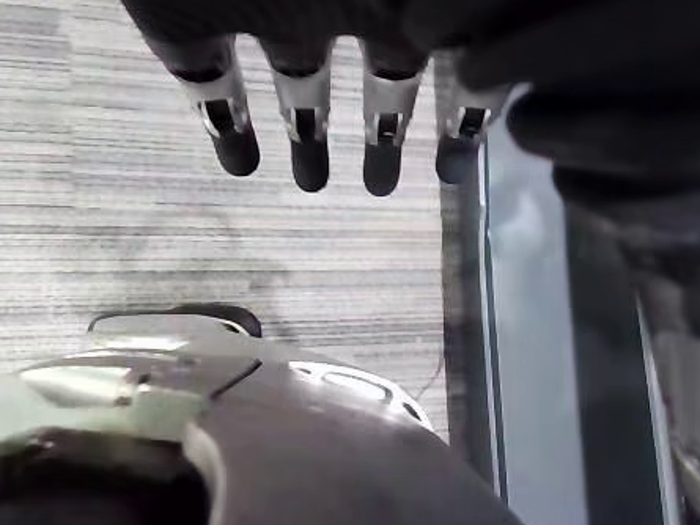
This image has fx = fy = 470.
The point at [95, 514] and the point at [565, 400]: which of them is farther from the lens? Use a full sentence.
Of the point at [95, 514] and the point at [565, 400], the one sitting further away is the point at [565, 400].
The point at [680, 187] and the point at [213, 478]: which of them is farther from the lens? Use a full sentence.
Of the point at [680, 187] and the point at [213, 478], the one sitting further away is the point at [213, 478].
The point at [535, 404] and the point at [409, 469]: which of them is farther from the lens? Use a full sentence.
Of the point at [535, 404] and the point at [409, 469], the one sitting further away is the point at [535, 404].
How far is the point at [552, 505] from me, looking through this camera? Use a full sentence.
The point at [552, 505] sits 18.3 inches from the camera.
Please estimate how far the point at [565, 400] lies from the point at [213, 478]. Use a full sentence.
The straight-line distance between the point at [565, 400] and the point at [213, 478] is 19.0 inches.
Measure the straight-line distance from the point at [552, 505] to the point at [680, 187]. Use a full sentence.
Going straight from the point at [552, 505] to the point at [680, 187] covers 20.0 inches.
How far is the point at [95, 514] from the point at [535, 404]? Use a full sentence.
Taking depth into account, the point at [95, 514] and the point at [535, 404] are 18.6 inches apart.
